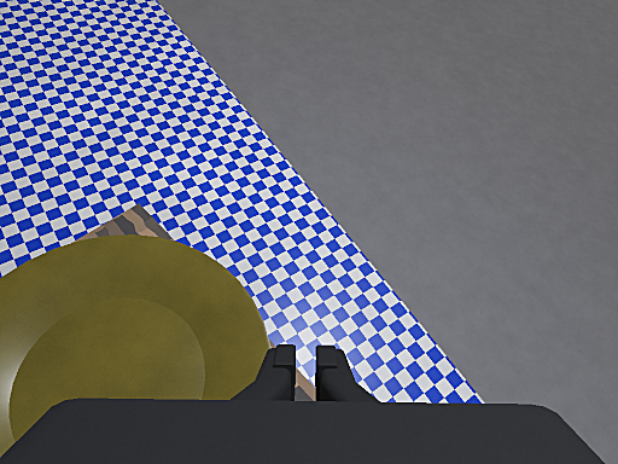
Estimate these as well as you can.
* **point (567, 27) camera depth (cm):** 238.8
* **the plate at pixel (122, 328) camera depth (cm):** 30.7
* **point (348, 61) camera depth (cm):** 195.4
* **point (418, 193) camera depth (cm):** 158.5
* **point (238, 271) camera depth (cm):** 34.8
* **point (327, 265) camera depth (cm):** 36.2
